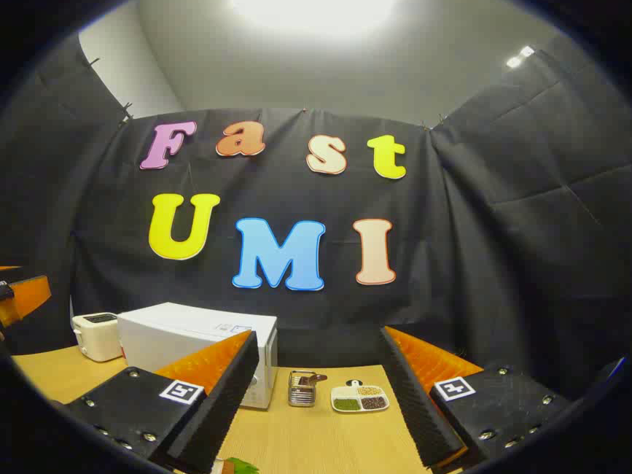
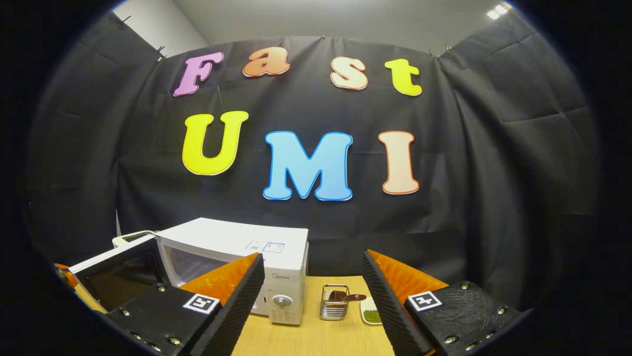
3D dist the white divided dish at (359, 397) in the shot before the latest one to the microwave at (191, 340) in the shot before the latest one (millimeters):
469
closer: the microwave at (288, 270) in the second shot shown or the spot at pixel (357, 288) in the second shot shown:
microwave at (288, 270) in the second shot shown
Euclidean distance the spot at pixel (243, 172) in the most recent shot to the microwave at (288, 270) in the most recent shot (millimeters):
511
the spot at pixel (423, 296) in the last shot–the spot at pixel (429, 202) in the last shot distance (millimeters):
774
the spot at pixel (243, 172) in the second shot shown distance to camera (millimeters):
722
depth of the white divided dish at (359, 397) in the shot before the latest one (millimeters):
491
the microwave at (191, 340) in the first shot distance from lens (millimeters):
420
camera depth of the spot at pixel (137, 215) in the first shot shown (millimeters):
822
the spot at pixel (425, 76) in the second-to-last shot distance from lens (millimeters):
1453
